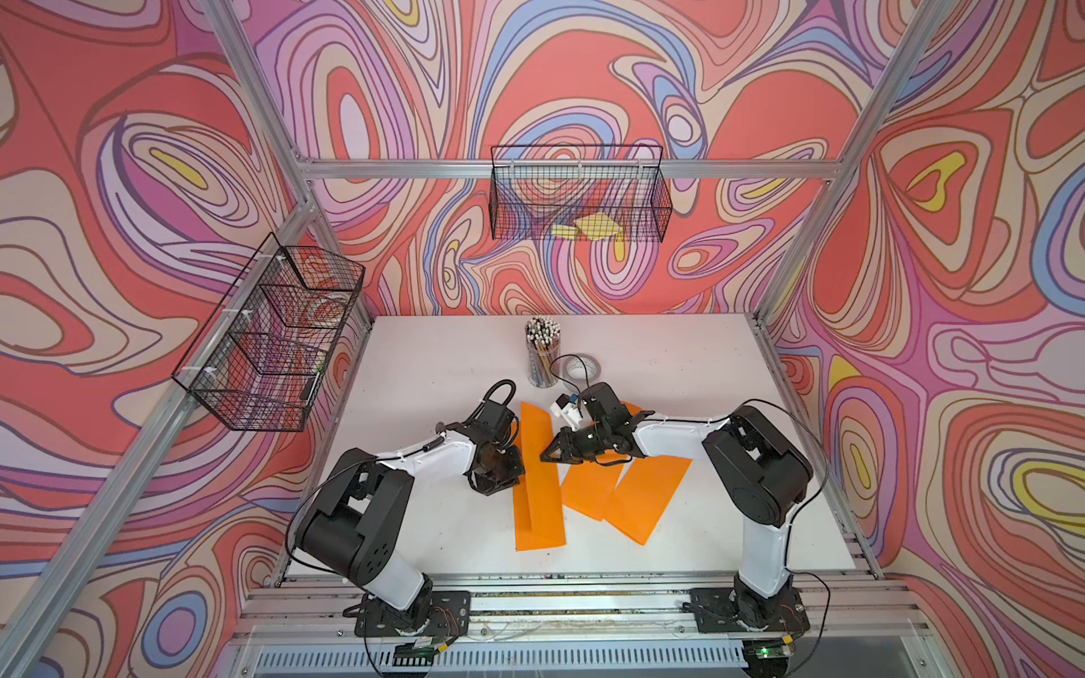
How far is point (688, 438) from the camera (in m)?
0.60
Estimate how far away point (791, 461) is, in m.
0.53
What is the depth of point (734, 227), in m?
1.06
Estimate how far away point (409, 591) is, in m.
0.62
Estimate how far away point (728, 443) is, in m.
0.53
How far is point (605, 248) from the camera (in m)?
1.11
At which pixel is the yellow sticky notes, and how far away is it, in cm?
(595, 225), 93.1 cm
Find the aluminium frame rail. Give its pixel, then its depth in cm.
(546, 624), 74.1 cm
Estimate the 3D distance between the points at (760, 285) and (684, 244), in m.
0.29
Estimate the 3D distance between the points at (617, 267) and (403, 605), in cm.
91.3
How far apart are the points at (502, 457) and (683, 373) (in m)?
0.57
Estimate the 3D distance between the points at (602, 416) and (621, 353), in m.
0.39
